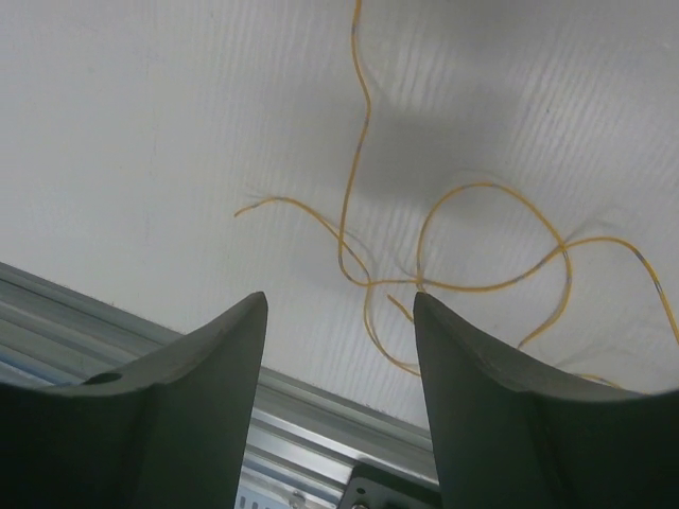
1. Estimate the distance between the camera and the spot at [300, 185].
209 mm
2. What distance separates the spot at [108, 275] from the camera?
273 mm
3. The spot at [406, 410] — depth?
253 mm
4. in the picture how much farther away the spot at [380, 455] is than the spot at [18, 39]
61 mm
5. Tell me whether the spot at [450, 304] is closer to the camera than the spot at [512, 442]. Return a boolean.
false
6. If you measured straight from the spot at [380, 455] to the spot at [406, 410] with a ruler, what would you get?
50 mm
